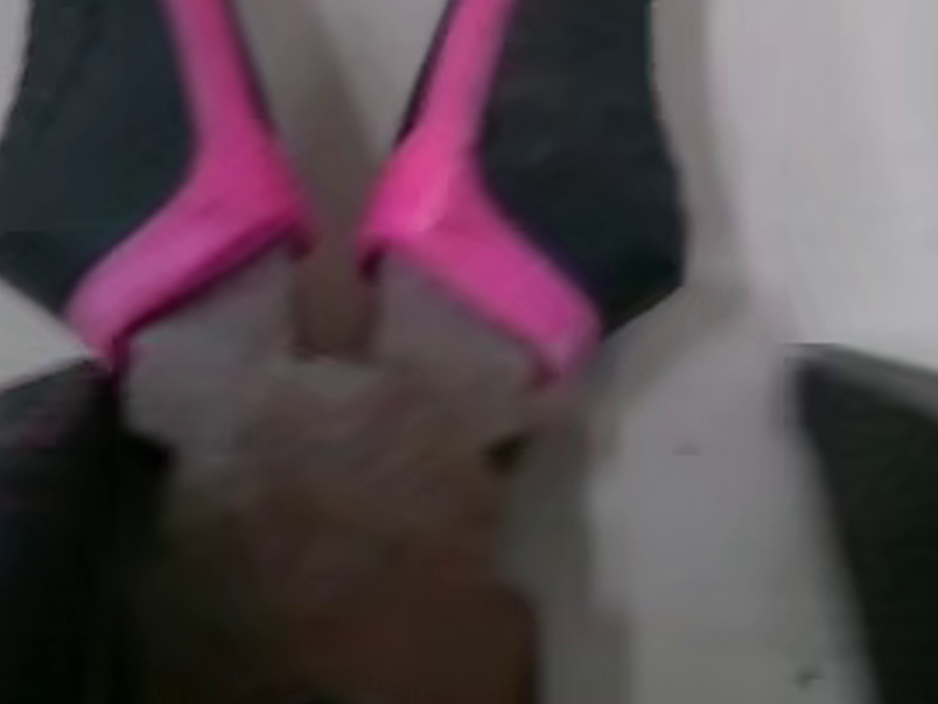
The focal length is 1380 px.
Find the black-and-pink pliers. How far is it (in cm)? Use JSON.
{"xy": [323, 688], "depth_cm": 8.1}
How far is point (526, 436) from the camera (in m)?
0.092
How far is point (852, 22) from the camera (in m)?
0.105
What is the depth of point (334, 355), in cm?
9.9
